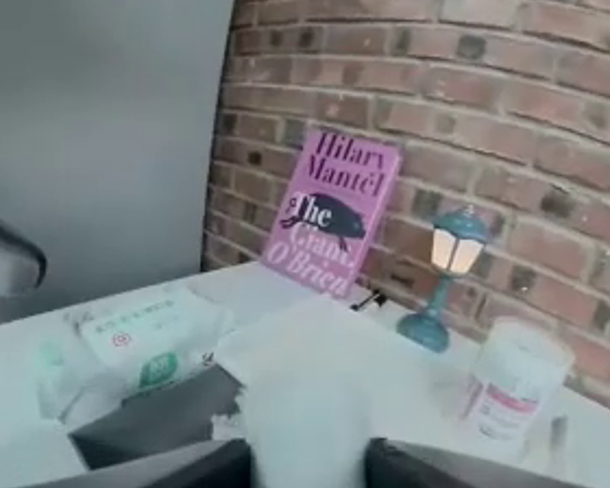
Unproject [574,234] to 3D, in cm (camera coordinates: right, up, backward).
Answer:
(34.9, 2.1, -35.9)

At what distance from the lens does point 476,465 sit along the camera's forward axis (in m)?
0.07

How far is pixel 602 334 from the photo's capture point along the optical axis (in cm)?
34.0

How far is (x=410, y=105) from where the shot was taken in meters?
0.47

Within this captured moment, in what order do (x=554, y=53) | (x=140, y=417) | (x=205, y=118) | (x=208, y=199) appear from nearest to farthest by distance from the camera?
(x=140, y=417), (x=554, y=53), (x=205, y=118), (x=208, y=199)

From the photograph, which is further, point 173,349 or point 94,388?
point 173,349

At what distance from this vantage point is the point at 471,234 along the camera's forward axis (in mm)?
352

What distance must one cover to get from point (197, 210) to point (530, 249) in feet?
2.00

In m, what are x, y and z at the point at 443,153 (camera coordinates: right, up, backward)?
(0.199, 0.134, -0.454)

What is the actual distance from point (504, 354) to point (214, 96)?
0.65 m

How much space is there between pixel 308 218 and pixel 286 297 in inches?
5.23

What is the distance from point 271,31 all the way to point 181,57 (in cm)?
18.6

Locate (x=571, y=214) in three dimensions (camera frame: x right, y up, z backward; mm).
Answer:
(344, 46, -358)

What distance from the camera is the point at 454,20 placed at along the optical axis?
410 mm

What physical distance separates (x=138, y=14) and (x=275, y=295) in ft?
1.66

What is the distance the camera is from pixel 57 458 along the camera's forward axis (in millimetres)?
172

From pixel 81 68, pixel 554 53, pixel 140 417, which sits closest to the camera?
pixel 140 417

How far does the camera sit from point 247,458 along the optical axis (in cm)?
8.7

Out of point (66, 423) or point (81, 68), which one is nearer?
point (66, 423)

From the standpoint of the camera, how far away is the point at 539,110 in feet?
1.20

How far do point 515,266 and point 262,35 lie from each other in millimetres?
625

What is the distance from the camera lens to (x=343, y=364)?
9.11 inches
